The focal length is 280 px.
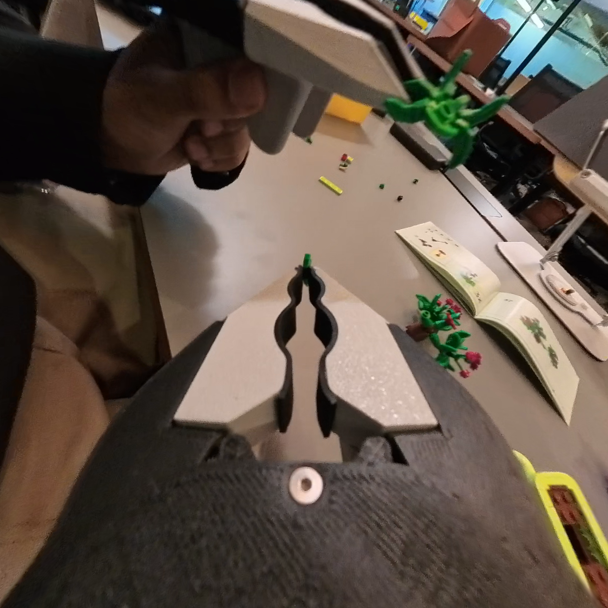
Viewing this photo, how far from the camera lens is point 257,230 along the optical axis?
0.791 ft

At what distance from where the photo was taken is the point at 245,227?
237mm

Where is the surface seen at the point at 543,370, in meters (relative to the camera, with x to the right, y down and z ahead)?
(0.251, 0.068, 0.289)

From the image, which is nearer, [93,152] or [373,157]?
[93,152]

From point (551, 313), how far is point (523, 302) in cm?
12.8

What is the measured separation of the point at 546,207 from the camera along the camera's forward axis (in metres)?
3.204

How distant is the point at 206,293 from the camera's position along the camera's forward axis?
187 mm

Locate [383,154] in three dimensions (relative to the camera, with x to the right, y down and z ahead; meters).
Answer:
(0.145, -0.273, 0.488)

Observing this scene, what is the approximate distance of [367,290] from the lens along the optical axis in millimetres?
261

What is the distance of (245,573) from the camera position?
0.042m

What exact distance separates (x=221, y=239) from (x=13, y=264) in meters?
0.118

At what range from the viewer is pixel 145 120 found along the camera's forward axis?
0.147 metres

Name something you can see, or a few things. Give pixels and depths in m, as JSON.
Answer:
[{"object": "instruction booklet", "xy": [495, 303], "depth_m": 0.338}, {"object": "green leaf sprig", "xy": [441, 110], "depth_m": 0.098}, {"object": "yellow-green pot", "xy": [591, 542], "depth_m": 0.160}, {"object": "flower plant", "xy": [438, 324], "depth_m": 0.230}, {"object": "tabletop", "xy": [280, 213], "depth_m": 0.268}]

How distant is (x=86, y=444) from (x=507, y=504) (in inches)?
7.52

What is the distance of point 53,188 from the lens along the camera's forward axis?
0.720 ft

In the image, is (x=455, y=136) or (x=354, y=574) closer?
(x=354, y=574)

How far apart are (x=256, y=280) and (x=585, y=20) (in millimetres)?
7055

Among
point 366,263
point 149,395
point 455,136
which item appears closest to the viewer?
point 149,395
